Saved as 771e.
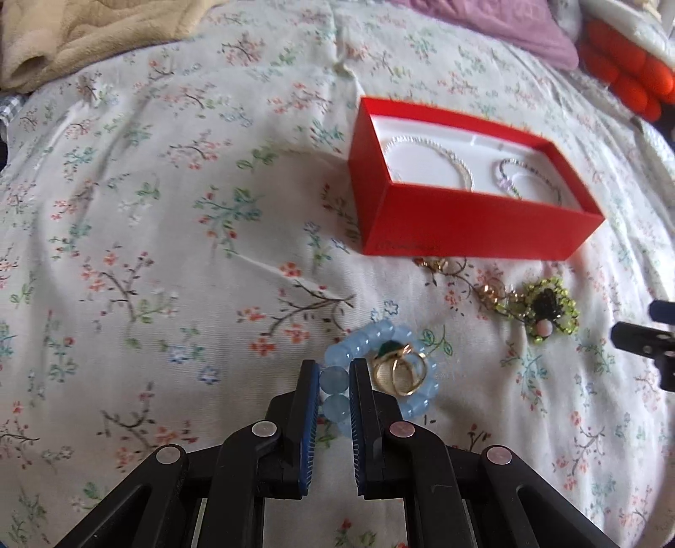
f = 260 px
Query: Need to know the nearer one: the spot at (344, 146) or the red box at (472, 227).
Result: The red box at (472, 227) is closest.
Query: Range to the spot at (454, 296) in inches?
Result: 7.2in from the camera.
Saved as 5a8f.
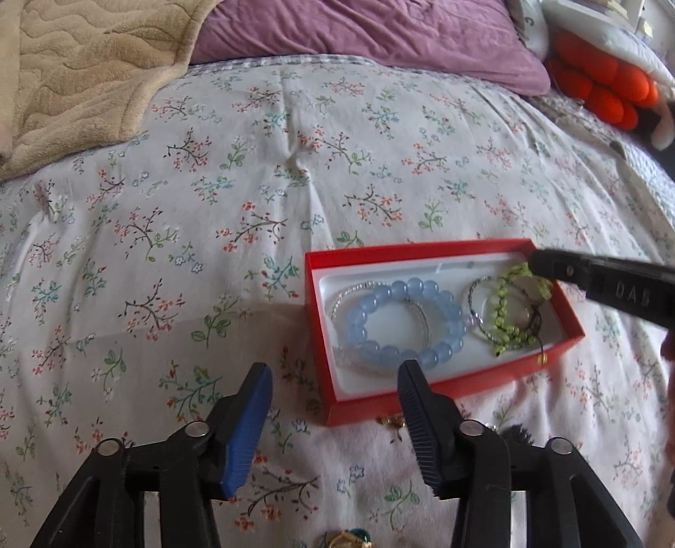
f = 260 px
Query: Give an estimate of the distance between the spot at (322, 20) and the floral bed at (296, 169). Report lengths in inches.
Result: I'd say 15.3in.
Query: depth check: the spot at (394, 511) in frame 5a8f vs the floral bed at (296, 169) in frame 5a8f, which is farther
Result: The floral bed at (296, 169) in frame 5a8f sits farther back.
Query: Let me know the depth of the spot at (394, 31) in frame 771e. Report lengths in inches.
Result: 12.1in.
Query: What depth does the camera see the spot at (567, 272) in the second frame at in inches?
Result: I'd say 5.8in.
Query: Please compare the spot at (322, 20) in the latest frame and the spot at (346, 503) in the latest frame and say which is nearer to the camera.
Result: The spot at (346, 503) in the latest frame is closer to the camera.
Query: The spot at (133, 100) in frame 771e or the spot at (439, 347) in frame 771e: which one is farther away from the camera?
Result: The spot at (133, 100) in frame 771e, it's more distant.
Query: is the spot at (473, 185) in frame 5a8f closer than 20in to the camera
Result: Yes.
